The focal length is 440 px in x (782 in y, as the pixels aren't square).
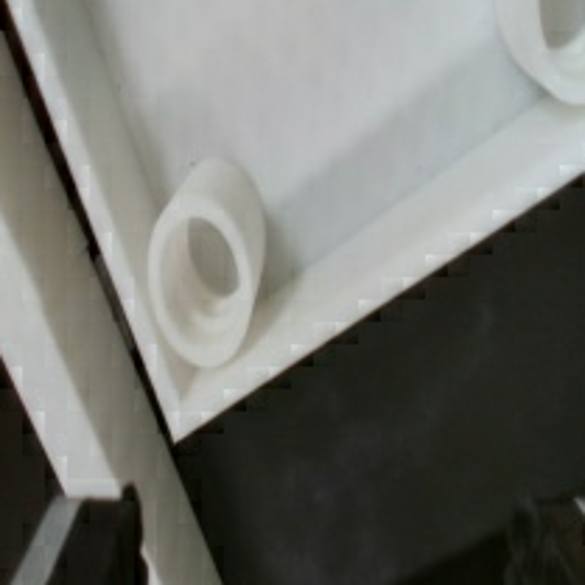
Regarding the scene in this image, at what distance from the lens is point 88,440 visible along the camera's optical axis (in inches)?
6.04

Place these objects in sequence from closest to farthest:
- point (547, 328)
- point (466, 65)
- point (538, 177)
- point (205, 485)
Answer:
point (538, 177), point (466, 65), point (547, 328), point (205, 485)

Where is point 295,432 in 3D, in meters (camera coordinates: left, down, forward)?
(-0.001, 0.032, 0.176)

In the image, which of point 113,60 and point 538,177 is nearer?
point 538,177

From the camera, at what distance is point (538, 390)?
6.37 inches

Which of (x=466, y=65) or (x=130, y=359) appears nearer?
(x=466, y=65)

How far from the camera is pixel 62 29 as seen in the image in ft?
0.423

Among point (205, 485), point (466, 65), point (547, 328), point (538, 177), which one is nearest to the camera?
point (538, 177)

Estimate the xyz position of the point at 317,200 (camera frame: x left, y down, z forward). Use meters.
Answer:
(-0.009, -0.018, 0.149)

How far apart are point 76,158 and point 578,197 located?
15.5 cm

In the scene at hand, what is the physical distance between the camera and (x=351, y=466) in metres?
0.178

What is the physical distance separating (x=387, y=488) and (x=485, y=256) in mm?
64

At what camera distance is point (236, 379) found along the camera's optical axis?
0.448 ft

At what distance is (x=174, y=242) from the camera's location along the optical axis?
0.462ft

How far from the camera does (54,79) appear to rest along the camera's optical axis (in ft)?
0.405

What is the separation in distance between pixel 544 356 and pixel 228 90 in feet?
0.402

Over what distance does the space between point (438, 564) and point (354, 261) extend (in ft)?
0.304

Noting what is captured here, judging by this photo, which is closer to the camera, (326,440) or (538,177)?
(538,177)

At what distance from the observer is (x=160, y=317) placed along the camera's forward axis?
5.34 inches

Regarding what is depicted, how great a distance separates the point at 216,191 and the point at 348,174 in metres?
0.044

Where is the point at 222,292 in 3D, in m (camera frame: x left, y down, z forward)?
(0.025, 0.000, 0.159)

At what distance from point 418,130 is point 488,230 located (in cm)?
3.2

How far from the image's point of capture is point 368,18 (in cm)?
13.5
